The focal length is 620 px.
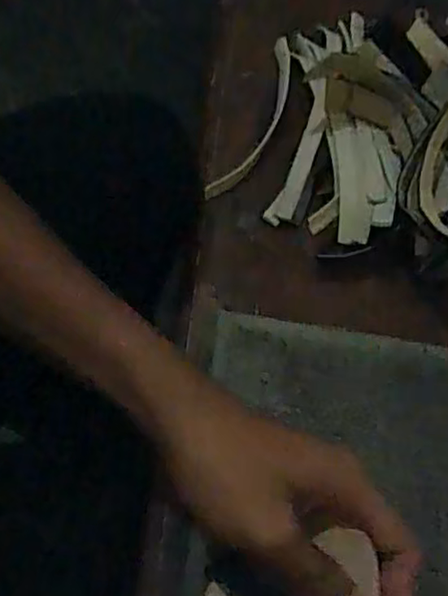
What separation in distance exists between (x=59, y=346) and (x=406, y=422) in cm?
22.7

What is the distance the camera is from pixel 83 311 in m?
0.29

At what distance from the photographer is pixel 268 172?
0.46m

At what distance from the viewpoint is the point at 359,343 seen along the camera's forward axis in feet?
1.34

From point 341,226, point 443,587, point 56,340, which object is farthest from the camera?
point 341,226

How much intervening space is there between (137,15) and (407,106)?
23.9 centimetres

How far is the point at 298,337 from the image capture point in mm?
400

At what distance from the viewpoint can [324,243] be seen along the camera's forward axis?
1.443 feet

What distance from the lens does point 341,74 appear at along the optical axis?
0.44 metres

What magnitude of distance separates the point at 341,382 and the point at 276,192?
147 millimetres

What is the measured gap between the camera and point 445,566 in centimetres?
36.5

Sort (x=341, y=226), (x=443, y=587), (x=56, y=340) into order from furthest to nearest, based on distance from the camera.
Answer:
(x=341, y=226)
(x=443, y=587)
(x=56, y=340)

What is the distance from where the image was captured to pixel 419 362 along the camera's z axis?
41.4 centimetres

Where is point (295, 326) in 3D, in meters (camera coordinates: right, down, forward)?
(0.044, 0.020, 0.402)

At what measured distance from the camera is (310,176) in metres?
0.46

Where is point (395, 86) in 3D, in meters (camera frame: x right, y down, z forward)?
(0.113, -0.141, 0.446)

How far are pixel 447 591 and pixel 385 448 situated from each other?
0.09 m

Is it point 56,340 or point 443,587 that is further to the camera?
point 443,587

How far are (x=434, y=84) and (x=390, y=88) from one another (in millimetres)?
35

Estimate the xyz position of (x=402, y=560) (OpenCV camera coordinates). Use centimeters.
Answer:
(7.8, 11.7, 27.6)

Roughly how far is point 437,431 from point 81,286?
0.799ft

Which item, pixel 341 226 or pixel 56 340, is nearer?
pixel 56 340
